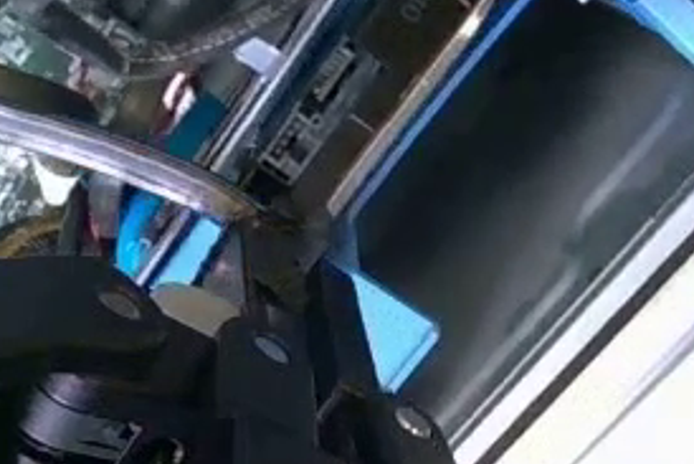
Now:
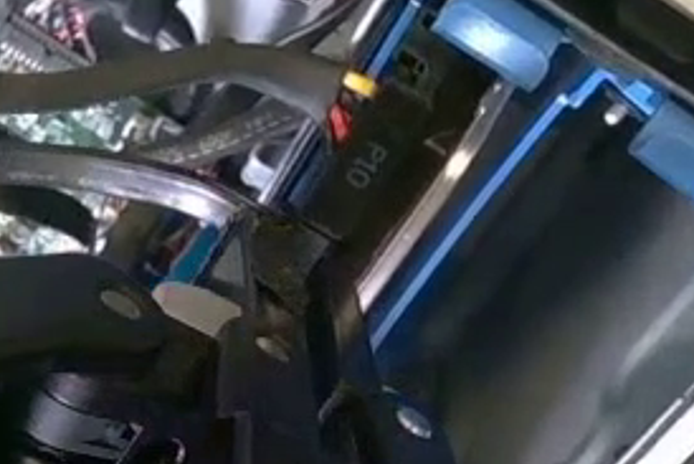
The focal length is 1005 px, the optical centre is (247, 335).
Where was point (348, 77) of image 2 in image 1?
out of view
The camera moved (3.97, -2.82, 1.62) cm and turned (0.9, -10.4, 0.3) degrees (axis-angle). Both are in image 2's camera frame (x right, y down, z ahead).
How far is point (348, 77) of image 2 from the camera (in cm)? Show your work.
Same point in image 1: out of view, so can't triangulate
Estimated depth ≈ 14.0 cm
